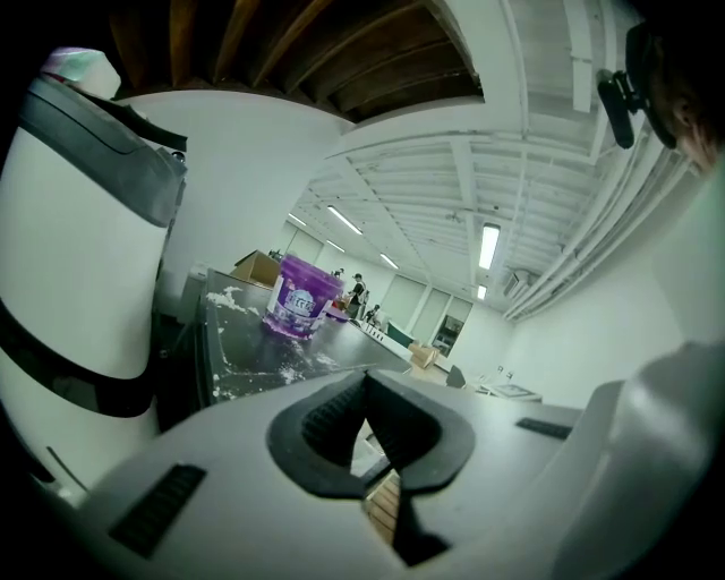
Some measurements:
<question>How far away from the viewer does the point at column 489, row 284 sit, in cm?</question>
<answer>The estimated depth of the point at column 489, row 284 from the camera is 332 centimeters.</answer>
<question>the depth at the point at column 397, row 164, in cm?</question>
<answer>From the lens, the point at column 397, row 164 is about 187 centimeters away.</answer>
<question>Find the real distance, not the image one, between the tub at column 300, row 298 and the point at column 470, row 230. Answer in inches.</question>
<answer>Taking depth into account, the tub at column 300, row 298 and the point at column 470, row 230 are 97 inches apart.</answer>
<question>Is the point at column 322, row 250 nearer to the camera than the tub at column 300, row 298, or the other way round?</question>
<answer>Between the tub at column 300, row 298 and the point at column 322, row 250, the lens is nearest to the tub at column 300, row 298.</answer>
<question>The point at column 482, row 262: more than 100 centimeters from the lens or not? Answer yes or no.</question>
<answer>Yes</answer>
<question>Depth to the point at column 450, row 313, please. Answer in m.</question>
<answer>The point at column 450, row 313 appears at a camera distance of 4.36 meters.</answer>
